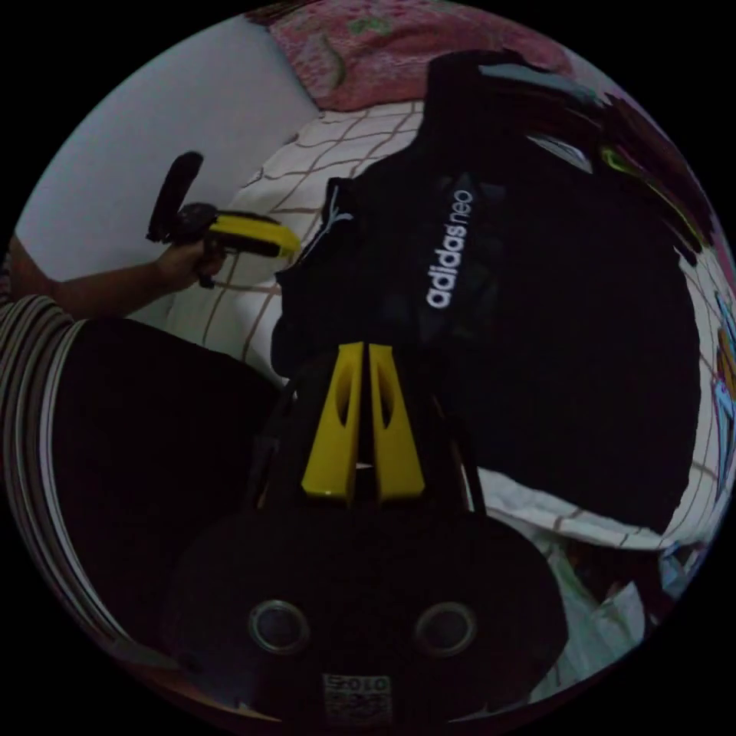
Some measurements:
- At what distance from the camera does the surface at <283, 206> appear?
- Around 437 millimetres.
